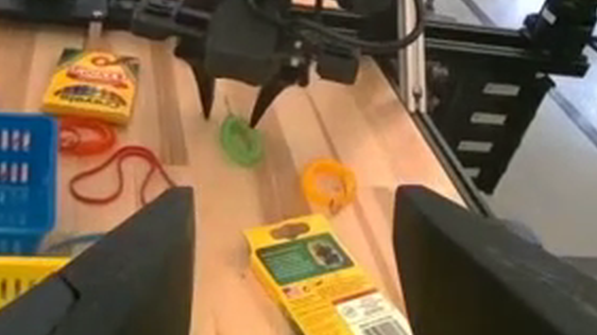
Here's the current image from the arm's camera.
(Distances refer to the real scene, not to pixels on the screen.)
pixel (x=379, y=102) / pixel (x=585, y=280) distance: 63.3 cm
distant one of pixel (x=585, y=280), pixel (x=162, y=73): pixel (x=162, y=73)
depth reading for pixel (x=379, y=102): 70.4 cm
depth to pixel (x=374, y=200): 57.1 cm
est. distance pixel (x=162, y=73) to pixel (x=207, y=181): 16.0 cm
